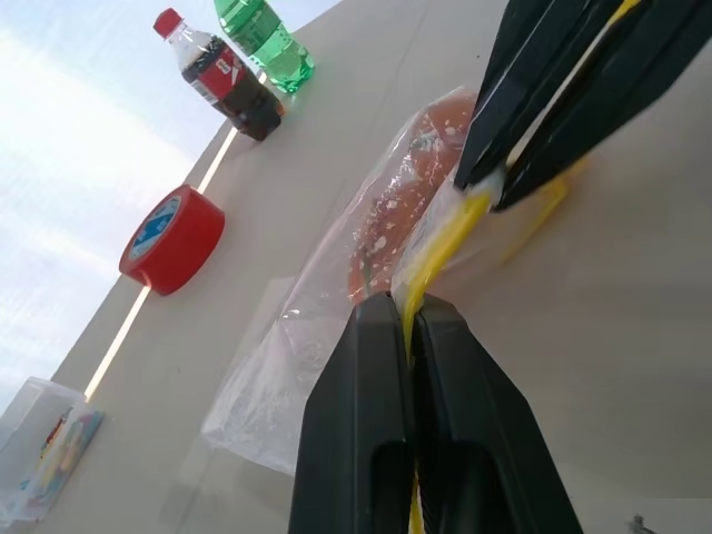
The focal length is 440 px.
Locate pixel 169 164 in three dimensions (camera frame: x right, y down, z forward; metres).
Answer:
(-0.337, -0.192, 0.791)

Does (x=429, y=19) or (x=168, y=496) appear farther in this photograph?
(x=429, y=19)

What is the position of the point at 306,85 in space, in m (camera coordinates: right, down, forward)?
(-0.063, -0.234, 0.553)

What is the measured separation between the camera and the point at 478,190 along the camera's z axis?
0.101 m

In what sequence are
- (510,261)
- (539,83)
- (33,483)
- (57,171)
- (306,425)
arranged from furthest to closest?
(57,171), (33,483), (510,261), (539,83), (306,425)

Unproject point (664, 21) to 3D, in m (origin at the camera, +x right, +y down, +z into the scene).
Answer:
(0.056, -0.045, 0.079)

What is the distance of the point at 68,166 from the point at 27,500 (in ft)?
1.716

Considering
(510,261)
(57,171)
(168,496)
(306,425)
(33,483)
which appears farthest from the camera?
(57,171)

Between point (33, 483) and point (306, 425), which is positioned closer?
point (306, 425)

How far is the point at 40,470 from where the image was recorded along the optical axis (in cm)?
36.1

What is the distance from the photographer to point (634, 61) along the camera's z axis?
0.083 metres

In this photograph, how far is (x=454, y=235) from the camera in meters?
0.094

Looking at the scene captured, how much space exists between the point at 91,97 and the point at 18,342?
400 millimetres

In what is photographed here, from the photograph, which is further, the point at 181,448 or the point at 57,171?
the point at 57,171

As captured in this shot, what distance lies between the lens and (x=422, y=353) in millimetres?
72

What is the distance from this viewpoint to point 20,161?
25.30 inches

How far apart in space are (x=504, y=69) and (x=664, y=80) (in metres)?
0.030

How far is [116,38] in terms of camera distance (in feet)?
2.316

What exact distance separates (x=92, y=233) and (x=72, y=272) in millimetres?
71

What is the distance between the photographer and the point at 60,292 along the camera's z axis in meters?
0.704

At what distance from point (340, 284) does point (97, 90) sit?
706mm

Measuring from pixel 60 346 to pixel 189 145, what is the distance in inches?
16.02

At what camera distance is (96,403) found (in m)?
0.413
